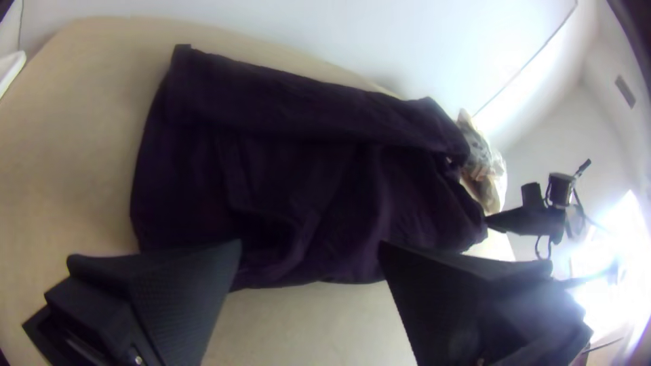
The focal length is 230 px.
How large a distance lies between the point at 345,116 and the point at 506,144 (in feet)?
6.25

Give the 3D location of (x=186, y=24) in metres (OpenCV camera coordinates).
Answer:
(-0.226, -0.300, 0.307)

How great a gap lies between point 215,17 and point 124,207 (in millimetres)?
507

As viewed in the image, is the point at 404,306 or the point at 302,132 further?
the point at 302,132

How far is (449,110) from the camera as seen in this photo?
90.3 centimetres

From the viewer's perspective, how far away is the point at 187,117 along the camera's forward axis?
193 mm

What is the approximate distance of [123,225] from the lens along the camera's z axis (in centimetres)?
12.8

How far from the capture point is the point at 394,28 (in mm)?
531

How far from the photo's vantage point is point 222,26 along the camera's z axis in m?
0.44

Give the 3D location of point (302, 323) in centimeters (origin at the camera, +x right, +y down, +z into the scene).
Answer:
(-0.5, 10.5, 15.9)

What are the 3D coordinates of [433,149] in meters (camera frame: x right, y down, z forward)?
(0.158, -0.048, 0.265)

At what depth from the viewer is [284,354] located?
13.8cm

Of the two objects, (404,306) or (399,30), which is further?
(399,30)

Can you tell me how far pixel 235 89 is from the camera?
0.716 ft

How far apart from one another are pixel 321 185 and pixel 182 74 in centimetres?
18.6

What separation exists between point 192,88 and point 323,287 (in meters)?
0.23

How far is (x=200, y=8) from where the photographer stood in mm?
377

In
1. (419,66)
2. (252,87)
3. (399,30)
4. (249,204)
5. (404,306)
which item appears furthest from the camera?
(419,66)

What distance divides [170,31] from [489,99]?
51.26 inches

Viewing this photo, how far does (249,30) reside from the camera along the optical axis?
470mm

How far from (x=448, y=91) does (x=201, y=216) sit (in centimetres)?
100.9

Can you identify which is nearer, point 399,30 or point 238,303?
point 238,303

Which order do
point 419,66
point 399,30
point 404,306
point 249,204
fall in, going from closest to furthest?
1. point 404,306
2. point 249,204
3. point 399,30
4. point 419,66
